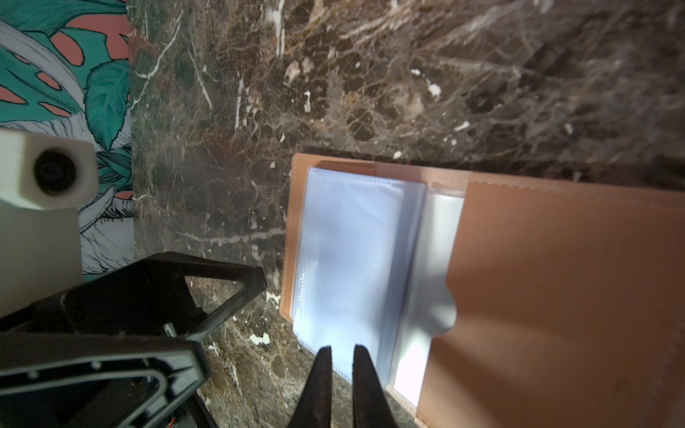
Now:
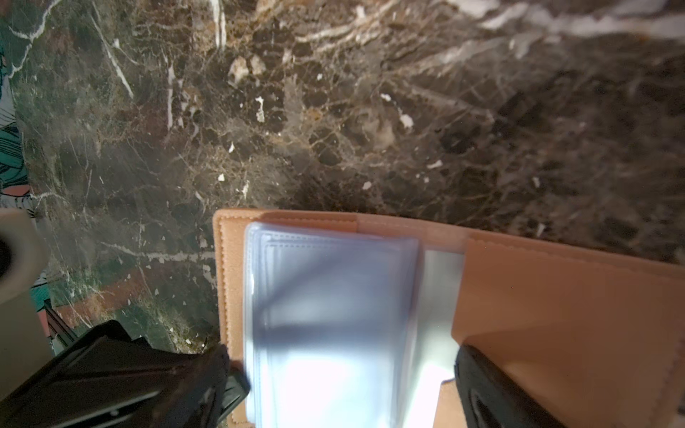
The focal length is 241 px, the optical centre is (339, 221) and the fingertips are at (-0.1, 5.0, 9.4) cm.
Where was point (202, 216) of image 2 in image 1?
[255, 200]
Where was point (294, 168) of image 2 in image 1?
[333, 148]
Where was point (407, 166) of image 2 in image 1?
[435, 132]
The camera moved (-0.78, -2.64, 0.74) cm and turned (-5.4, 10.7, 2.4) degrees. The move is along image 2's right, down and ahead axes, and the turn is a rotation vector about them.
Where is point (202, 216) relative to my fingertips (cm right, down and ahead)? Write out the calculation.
Match in image 1: (255, 200)
Lens distortion: small
Corrected for the turn = (255, 200) rotated by (5.4, -10.7, -2.4) degrees = (197, 179)
Disparity in y = 179 - 216 = -37 px
Pixels from centre = 179 - 221 = -42 px
Depth = (focal length * move down - pixels from centre * move ahead) / disparity = (241 * (-2.64) - (-42) * 0.74) / (-37) = (-636.24 - (-31.08)) / (-37) = -605.16 / (-37) = 16.4 cm
Right of the camera = (x - centre x) * depth / focal length = (202 - 339) * 16.4 / 241 = -9.3 cm
Down from the camera = (y - centre y) * depth / focal length = (216 - 221) * 16.4 / 241 = -0.3 cm
From the fingertips = (right, down, depth) - fingertips = (-9.3, -0.3, 16.4) - (-0.1, 5.0, 9.4) = (-9.2, -5.3, 7.0) cm
If I closed now, would that point be between the fingertips? no
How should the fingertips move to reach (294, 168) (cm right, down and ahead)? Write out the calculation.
Match in image 1: (333, 148)
Lens distortion: small
Corrected for the turn = (333, 148) rotated by (5.4, -10.7, -2.4) degrees = (282, 122)
Disparity in y = 122 - 168 = -46 px
Pixels from centre = 122 - 221 = -99 px
Depth = (focal length * move down - pixels from centre * move ahead) / disparity = (241 * (-2.64) - (-99) * 0.74) / (-46) = (-636.24 - (-73.26)) / (-46) = -562.98 / (-46) = 12.2 cm
Right of the camera = (x - centre x) * depth / focal length = (294 - 339) * 12.2 / 241 = -2.3 cm
Down from the camera = (y - centre y) * depth / focal length = (168 - 221) * 12.2 / 241 = -2.7 cm
From the fingertips = (right, down, depth) - fingertips = (-2.3, -2.7, 12.2) - (-0.1, 5.0, 9.4) = (-2.2, -7.7, 2.8) cm
If I closed now, would that point be between the fingertips? no
